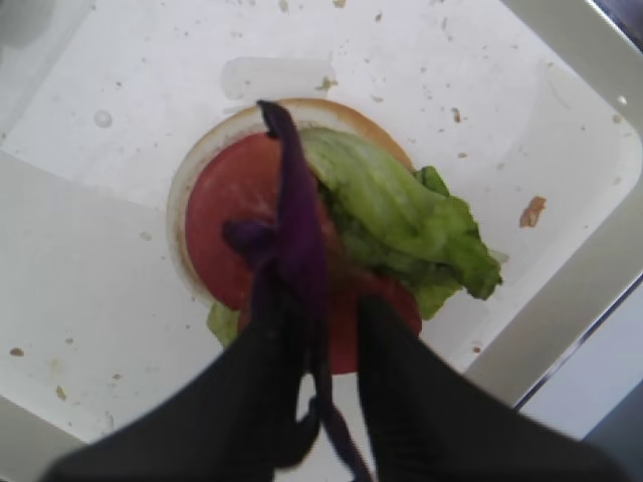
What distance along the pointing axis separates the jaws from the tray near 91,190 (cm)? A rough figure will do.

7 cm.

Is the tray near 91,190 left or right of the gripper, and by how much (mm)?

Left: 82 mm.

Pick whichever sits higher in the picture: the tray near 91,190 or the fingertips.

The tray near 91,190.

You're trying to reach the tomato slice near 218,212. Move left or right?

Left.

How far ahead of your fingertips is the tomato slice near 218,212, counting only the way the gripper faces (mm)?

39 mm.

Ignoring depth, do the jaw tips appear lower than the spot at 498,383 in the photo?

No.

